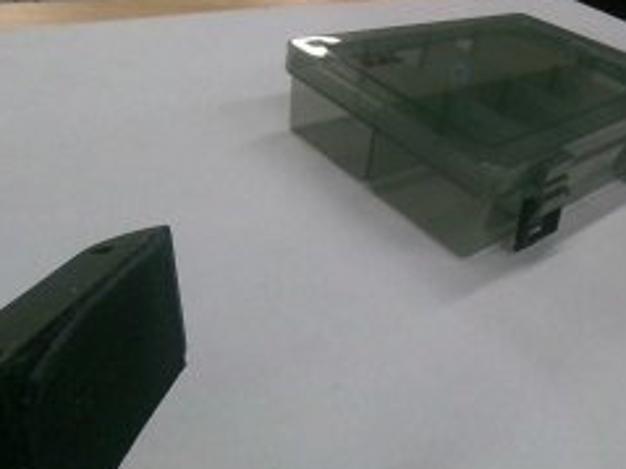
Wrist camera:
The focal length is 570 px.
Which is closer to where the photo was taken from, the spot at pixel (328, 216) or the spot at pixel (496, 454)? Use a full sentence. -> Comparing the spot at pixel (328, 216) with the spot at pixel (496, 454), the nearer to the camera is the spot at pixel (496, 454).
Which is closer to where the photo was taken from, the spot at pixel (402, 355) or the spot at pixel (559, 132)? Use a full sentence. -> Comparing the spot at pixel (402, 355) with the spot at pixel (559, 132), the nearer to the camera is the spot at pixel (402, 355).
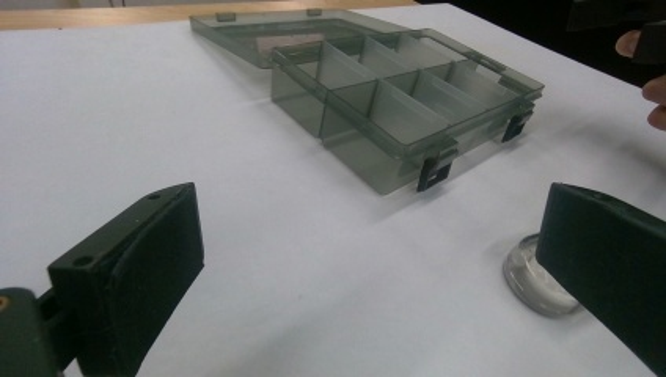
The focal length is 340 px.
Which is closer to where the photo was taken from, the spot at pixel (313, 362) or the spot at pixel (8, 140)? Use a full sentence. -> Comparing the spot at pixel (313, 362) with the spot at pixel (8, 140), the nearer to the camera is the spot at pixel (313, 362).
Which is closer to where the photo was taken from, the spot at pixel (445, 310) or the spot at pixel (63, 82)? Use a full sentence. -> Comparing the spot at pixel (445, 310) with the spot at pixel (63, 82), the nearer to the camera is the spot at pixel (445, 310).
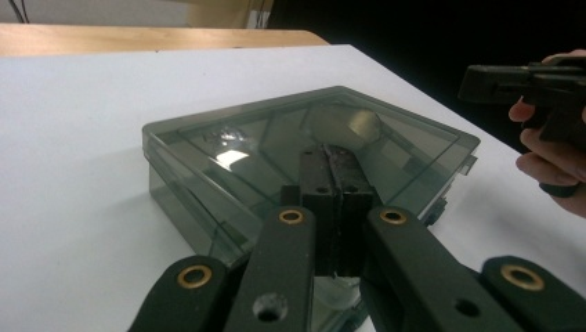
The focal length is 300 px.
Which is closer to where the photo was taken from, the spot at pixel (431, 105) or the spot at pixel (10, 183)? Use a full sentence. -> Comparing the spot at pixel (431, 105) with the spot at pixel (10, 183), the nearer to the camera is the spot at pixel (10, 183).
Which is closer to where the photo was taken from, the spot at pixel (47, 183) or the spot at pixel (575, 151)? Use a full sentence. -> Comparing the spot at pixel (47, 183) with the spot at pixel (575, 151), the nearer to the camera is the spot at pixel (47, 183).
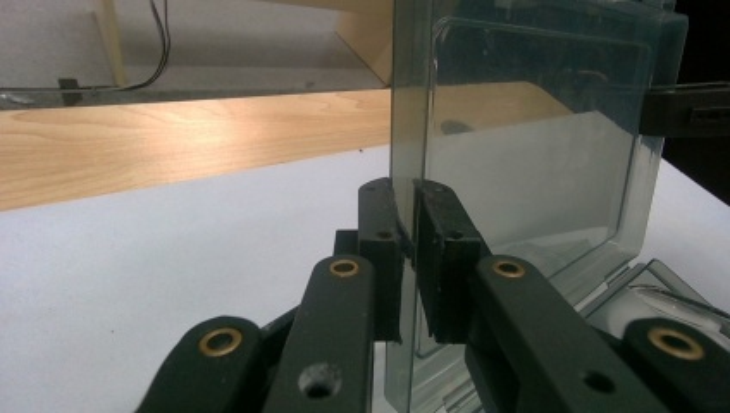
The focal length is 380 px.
Which is closer to where the photo was taken from, the spot at pixel (296, 131) or the spot at pixel (202, 238)? Use a full sentence. -> Comparing the spot at pixel (296, 131) with the spot at pixel (202, 238), the nearer to the camera is the spot at pixel (202, 238).
Which is closer to where the photo was taken from, the spot at pixel (649, 300) or the spot at pixel (312, 62)? Use a full sentence. -> Comparing the spot at pixel (649, 300) with the spot at pixel (312, 62), the nearer to the camera is the spot at pixel (649, 300).
